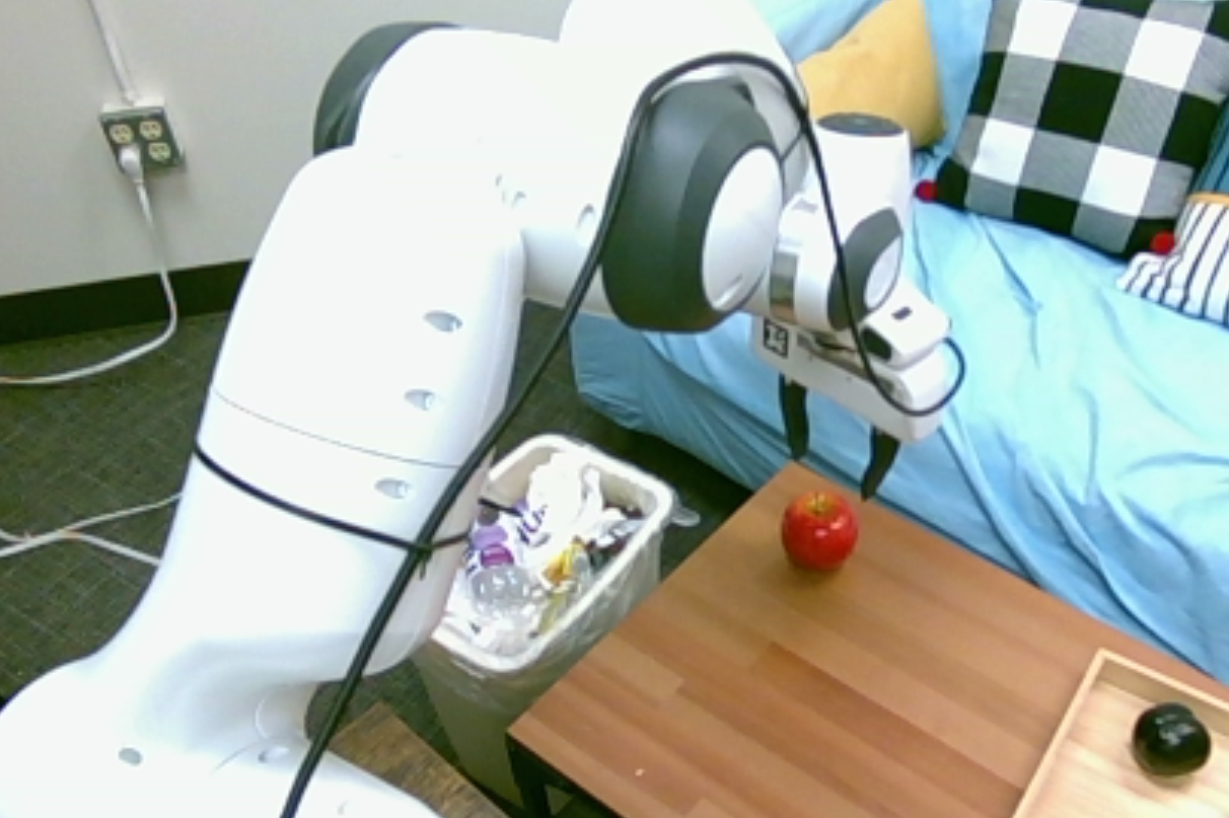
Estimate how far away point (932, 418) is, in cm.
101.2
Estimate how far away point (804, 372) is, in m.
1.09
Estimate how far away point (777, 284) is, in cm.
88.1
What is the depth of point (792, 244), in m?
0.87
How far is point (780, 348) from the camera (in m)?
1.10
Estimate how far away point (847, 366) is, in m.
1.04
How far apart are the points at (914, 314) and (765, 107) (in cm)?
41.2
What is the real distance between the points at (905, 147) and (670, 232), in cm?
49.5
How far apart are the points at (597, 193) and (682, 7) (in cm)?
13.3
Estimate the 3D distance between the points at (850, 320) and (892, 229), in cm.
7.4
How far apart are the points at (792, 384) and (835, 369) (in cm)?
7.5
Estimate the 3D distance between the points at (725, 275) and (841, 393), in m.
0.57
